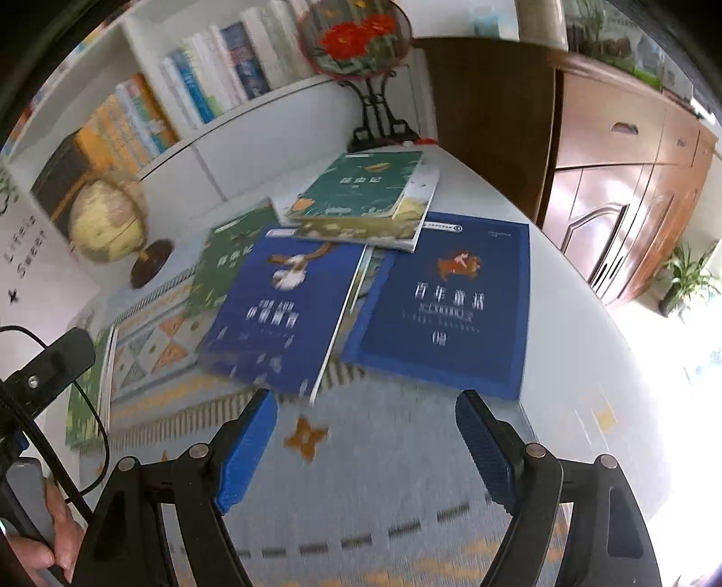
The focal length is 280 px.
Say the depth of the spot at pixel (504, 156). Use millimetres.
Close to 337 millimetres.
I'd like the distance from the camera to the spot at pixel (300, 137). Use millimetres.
Around 478 millimetres.
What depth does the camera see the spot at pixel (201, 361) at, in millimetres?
The depth is 301 millimetres.
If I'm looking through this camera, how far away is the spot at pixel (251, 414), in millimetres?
Maybe 89 millimetres.
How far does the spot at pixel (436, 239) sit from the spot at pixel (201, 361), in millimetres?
roughly 321 millimetres
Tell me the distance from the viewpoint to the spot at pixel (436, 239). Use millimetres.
Roughly 309 millimetres from the viewpoint.
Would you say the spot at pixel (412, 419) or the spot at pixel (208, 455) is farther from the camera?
Looks like the spot at pixel (412, 419).
